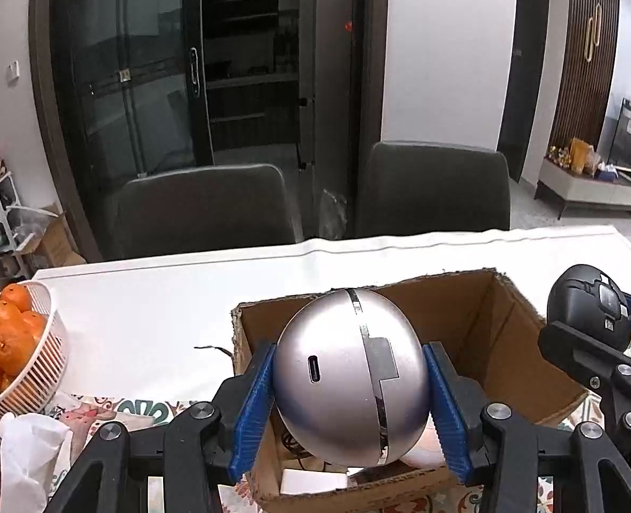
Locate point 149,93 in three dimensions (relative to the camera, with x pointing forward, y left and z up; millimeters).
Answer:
(1154, 728, 694)

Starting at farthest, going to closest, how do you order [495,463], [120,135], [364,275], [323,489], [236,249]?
[120,135], [236,249], [364,275], [323,489], [495,463]

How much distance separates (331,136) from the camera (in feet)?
4.84

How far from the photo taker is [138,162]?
133.8 centimetres

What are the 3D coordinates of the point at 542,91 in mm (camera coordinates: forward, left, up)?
(1990, -1844, 1408)

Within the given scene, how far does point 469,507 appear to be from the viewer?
213 mm

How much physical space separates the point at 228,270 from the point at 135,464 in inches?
18.34

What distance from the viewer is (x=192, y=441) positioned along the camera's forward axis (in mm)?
65

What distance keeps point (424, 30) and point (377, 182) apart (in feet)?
2.67

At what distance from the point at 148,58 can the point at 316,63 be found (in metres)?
0.74

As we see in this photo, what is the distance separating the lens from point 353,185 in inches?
64.50

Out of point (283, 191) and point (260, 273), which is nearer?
point (260, 273)

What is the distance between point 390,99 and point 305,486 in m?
1.29

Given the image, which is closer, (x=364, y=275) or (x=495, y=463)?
(x=495, y=463)

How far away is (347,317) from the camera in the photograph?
0.326ft

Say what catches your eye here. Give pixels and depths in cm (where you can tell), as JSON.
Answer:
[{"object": "crumpled tissue", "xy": [28, 463]}, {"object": "open cardboard box", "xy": [529, 346], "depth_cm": 22.3}, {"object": "silver egg-shaped gadget", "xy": [347, 377], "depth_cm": 8.7}, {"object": "black case", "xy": [585, 301], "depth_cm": 10.6}]

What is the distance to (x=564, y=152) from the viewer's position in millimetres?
1948

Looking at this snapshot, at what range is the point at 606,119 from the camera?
1.86 m
